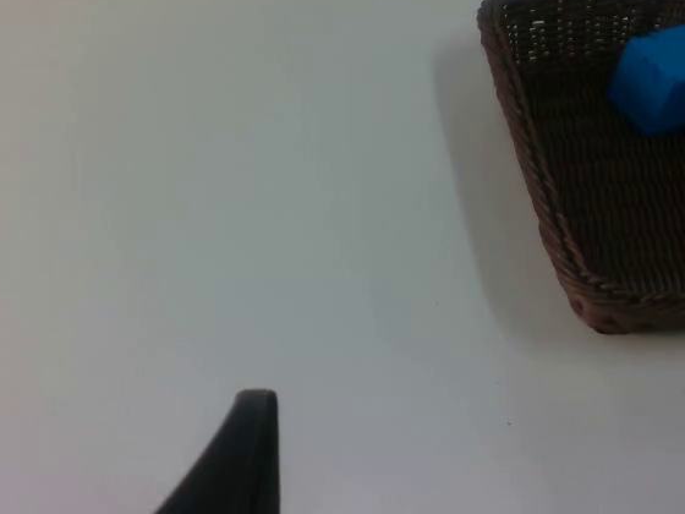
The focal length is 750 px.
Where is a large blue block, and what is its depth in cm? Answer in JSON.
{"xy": [651, 78], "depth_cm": 52.4}
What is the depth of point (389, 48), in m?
0.641
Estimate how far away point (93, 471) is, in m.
0.412
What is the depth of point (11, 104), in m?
0.609
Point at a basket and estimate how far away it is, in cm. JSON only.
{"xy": [538, 184], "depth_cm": 44.9}
